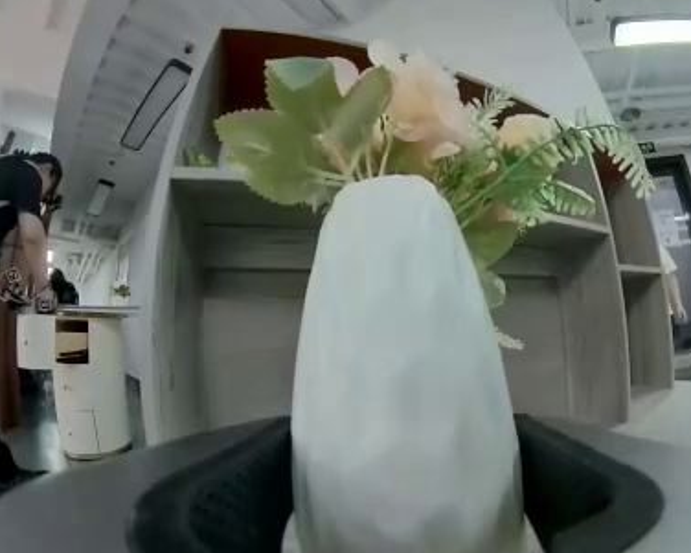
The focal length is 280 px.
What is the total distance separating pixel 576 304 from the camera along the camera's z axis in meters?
0.403

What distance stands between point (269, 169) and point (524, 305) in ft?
1.572

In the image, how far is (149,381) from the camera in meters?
0.192

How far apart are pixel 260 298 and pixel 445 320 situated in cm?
30.7

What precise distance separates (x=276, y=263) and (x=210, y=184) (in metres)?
0.134

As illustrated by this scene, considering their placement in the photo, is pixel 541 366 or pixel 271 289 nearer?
pixel 271 289

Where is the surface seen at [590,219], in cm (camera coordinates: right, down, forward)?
(42.9, -10.8, 37.1)

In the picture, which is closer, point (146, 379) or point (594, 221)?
point (146, 379)

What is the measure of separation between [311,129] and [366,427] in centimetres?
10.0

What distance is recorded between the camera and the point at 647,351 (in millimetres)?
398

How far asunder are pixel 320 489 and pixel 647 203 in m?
0.825

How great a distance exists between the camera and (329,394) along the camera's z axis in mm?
70

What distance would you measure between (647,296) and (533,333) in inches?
14.20

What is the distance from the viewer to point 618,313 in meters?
0.318

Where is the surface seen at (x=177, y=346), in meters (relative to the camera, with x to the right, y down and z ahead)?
(-0.161, 0.064, 0.248)

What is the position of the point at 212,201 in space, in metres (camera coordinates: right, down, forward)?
(-0.139, -0.077, 0.279)

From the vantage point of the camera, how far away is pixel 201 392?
0.996ft

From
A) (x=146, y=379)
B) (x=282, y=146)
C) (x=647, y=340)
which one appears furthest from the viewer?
(x=647, y=340)

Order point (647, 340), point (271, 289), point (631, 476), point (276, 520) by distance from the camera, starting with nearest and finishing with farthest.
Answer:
1. point (631, 476)
2. point (276, 520)
3. point (271, 289)
4. point (647, 340)

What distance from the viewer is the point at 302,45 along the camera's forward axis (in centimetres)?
29.8

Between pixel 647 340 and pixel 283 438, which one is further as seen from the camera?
pixel 647 340

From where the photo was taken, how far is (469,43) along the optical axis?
2.794 feet

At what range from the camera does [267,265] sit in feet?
1.154
